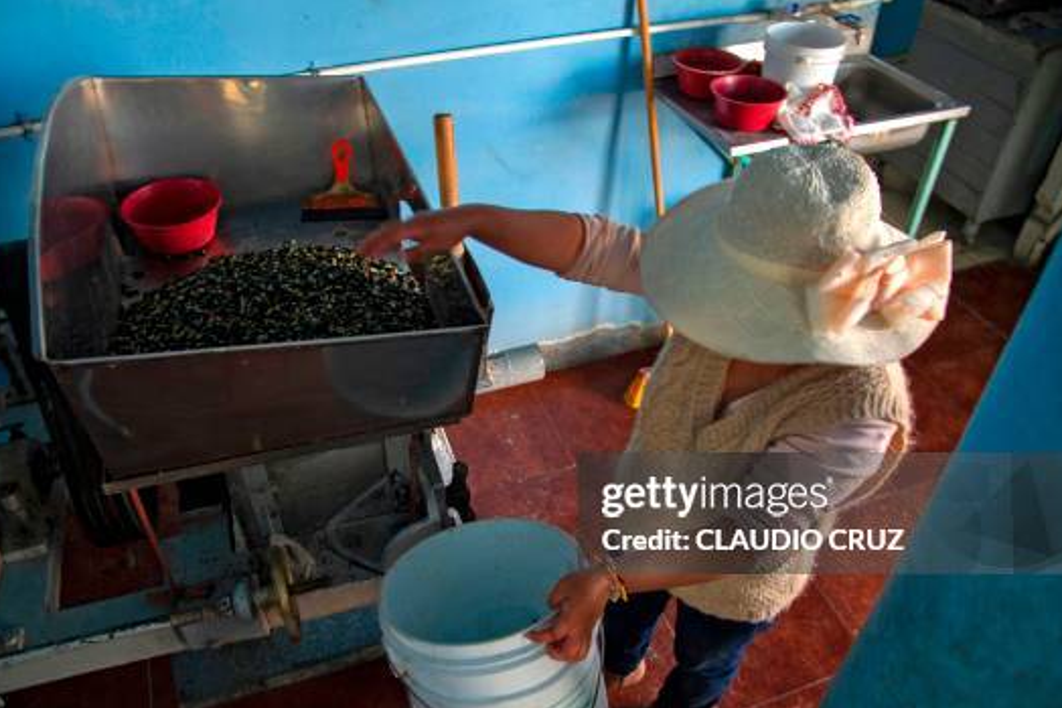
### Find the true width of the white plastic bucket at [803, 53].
0.20 m

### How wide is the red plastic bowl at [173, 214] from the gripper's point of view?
0.16 m

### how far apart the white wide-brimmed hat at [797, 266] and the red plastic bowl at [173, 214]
1.40 m

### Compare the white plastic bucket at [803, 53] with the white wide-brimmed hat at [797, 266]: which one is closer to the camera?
the white wide-brimmed hat

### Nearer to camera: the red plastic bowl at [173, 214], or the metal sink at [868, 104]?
the red plastic bowl

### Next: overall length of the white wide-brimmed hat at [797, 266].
0.45 m

